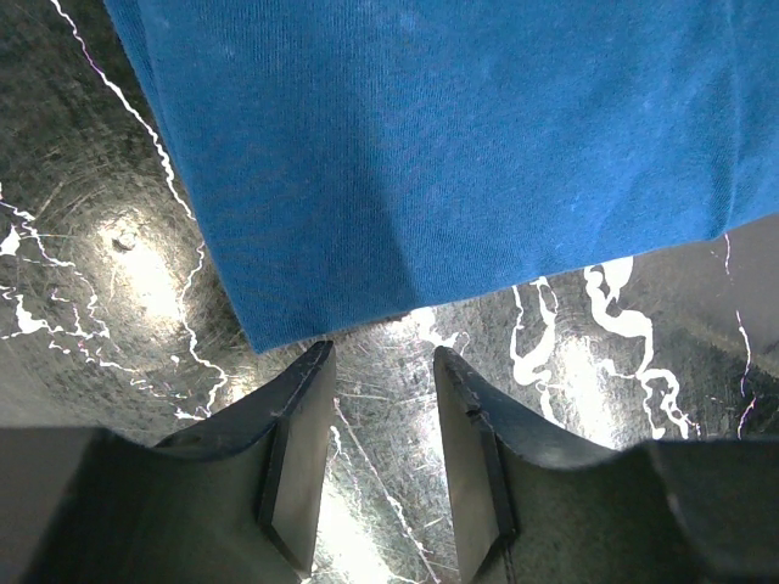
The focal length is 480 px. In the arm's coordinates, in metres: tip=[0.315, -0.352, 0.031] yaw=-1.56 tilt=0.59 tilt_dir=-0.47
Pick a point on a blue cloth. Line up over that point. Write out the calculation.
Blue cloth: pixel (385, 157)
Going straight down, the gripper lands at: (370, 334)
Gap right in the image: about 0.003 m
Gap up in the image: about 0.060 m
Image right, in the arm's axes = (cos(yaw), sin(yaw)) = (cos(-1.56), sin(-1.56)) = (0.011, -1.000)
Image up, in the arm's axes = (-sin(yaw), cos(yaw)) = (1.000, 0.011)
Move = gap right * image right + gap up * image up = 0.003 * (0.011, -1.000) + 0.060 * (1.000, 0.011) = (0.060, -0.002) m
New position = tip + move = (0.315, -0.352) + (0.060, -0.002) = (0.375, -0.354) m
Distance to move = sqrt(0.060^2 + (-0.002)^2) = 0.060 m
Lined up before moving (within 0.02 m)? 0.060 >= 0.02, so no
